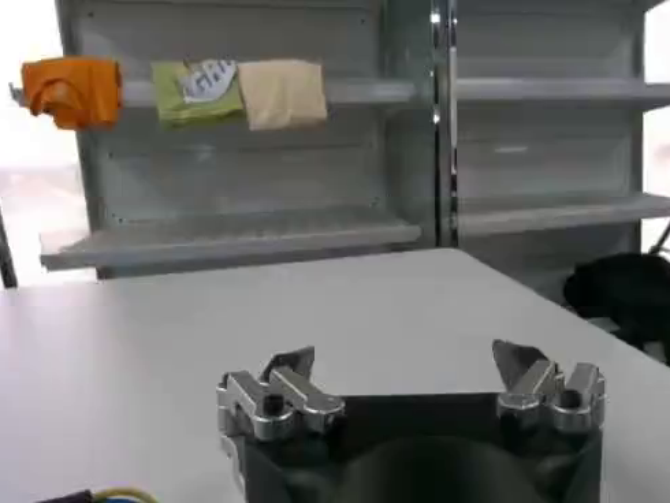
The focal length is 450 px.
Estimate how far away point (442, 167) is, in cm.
109.7
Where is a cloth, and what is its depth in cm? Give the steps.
Pixel: (70, 84)
Endpoints: (71, 58), (71, 129)
Size in the image = 129 − 58 = 71 px
Physical size ≈ 15.0 cm
Depth = focal length × physical size / size in the image = 450 × 15.0 / 71 = 95.1 cm
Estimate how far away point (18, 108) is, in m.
1.450
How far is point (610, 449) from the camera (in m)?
0.234
